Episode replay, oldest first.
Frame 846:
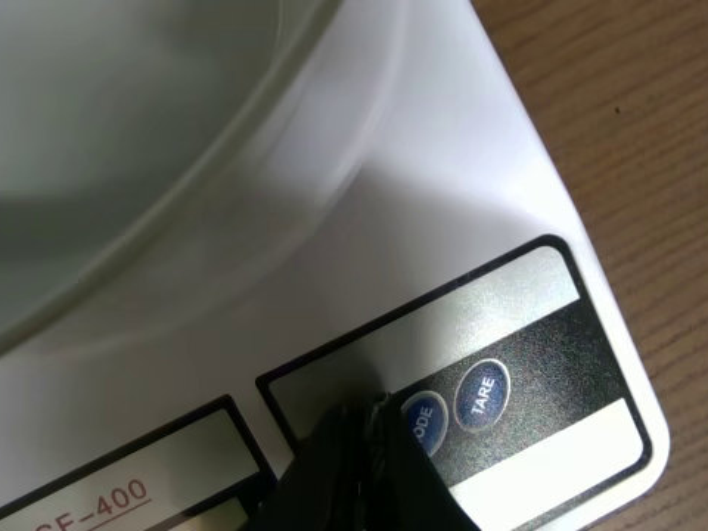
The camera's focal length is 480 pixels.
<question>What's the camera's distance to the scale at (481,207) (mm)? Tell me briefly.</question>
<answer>Roughly 96 mm from the viewpoint.</answer>
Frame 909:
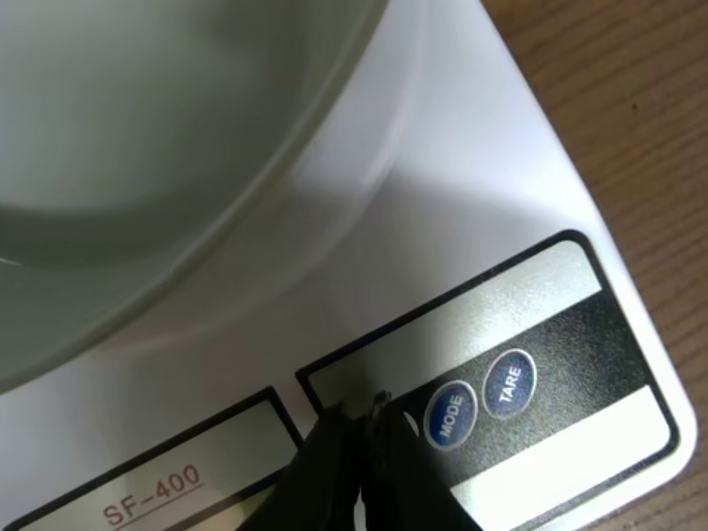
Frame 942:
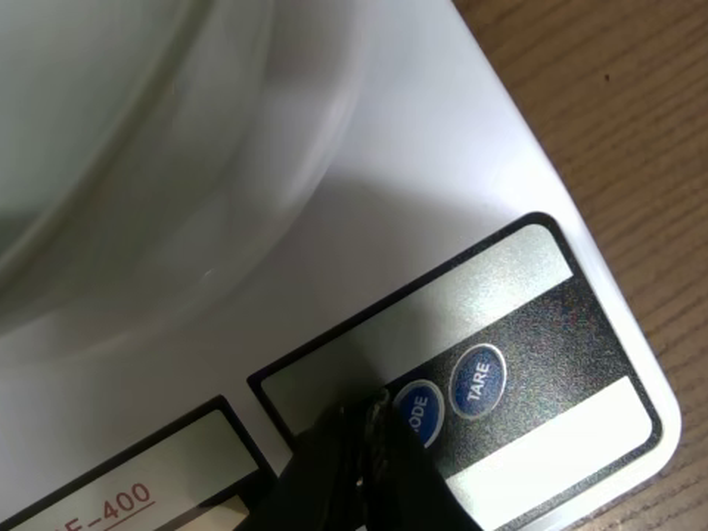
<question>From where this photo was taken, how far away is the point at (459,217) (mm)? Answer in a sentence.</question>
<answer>The depth is 94 mm.</answer>
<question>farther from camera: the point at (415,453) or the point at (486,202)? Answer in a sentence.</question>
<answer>The point at (486,202) sits farther back.</answer>
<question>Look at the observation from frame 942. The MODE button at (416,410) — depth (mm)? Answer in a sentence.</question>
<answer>That's 96 mm.</answer>
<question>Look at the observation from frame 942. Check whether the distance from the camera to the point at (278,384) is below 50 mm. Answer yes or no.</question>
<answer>No.</answer>
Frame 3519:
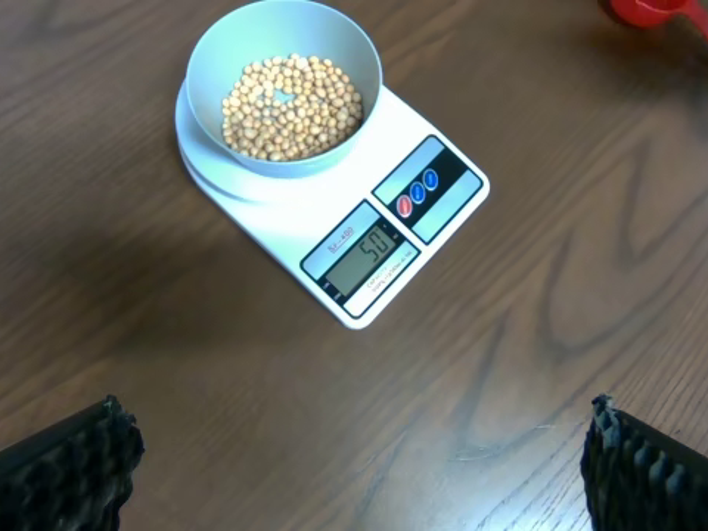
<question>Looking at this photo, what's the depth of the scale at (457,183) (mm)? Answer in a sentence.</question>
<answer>That's 354 mm.</answer>
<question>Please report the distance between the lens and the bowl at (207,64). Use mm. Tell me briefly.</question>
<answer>Approximately 311 mm.</answer>
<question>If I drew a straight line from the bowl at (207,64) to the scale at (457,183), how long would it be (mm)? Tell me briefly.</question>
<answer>Looks like 191 mm.</answer>
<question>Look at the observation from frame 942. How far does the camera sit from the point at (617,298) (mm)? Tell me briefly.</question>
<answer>Roughly 95 mm from the viewpoint.</answer>
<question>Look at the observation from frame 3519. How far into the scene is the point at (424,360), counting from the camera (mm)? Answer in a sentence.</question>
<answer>The point at (424,360) sits about 333 mm away.</answer>
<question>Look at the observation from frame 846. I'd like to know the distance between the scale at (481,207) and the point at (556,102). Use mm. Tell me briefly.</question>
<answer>~46 mm</answer>
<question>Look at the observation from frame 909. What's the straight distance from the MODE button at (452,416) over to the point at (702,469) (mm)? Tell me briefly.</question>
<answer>71 mm</answer>
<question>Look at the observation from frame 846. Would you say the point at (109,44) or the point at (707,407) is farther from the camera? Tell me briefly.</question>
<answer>The point at (707,407).</answer>
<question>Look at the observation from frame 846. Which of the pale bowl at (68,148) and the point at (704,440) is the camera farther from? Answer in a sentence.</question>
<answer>I'd go with the point at (704,440).</answer>
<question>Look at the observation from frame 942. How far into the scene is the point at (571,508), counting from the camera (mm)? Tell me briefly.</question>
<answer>About 99 mm from the camera.</answer>
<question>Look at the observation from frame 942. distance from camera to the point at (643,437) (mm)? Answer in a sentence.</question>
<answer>It's 97 mm away.</answer>
